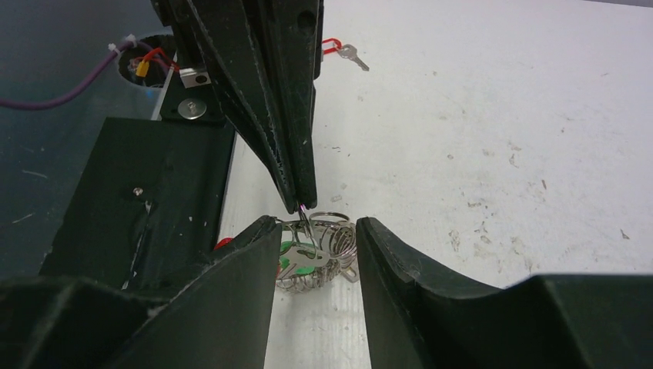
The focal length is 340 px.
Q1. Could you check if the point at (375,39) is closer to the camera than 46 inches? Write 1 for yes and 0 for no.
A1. 1

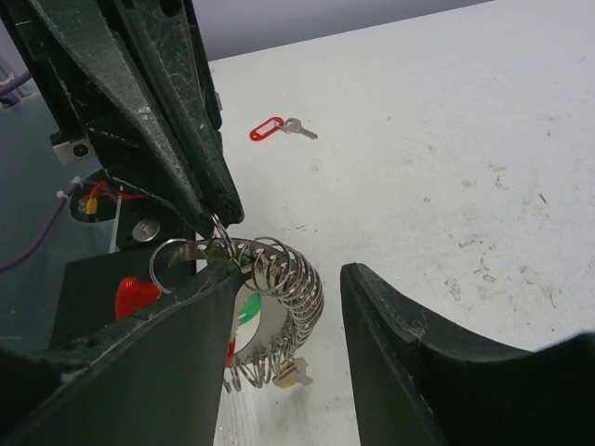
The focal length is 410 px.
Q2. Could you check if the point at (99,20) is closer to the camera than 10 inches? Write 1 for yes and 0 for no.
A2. 1

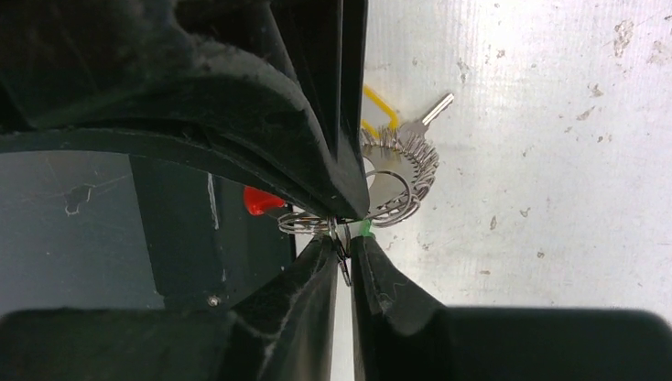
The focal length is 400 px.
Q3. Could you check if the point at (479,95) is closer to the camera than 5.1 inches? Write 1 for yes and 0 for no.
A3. 0

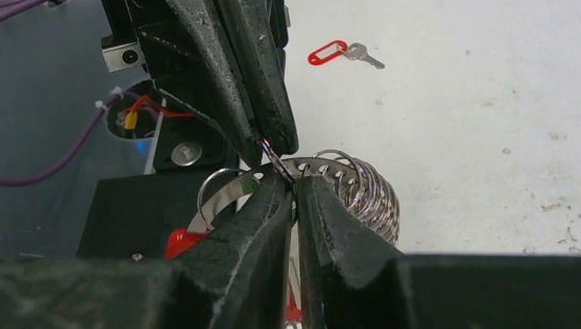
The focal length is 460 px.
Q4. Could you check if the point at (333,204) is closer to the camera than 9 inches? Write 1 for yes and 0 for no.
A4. 1

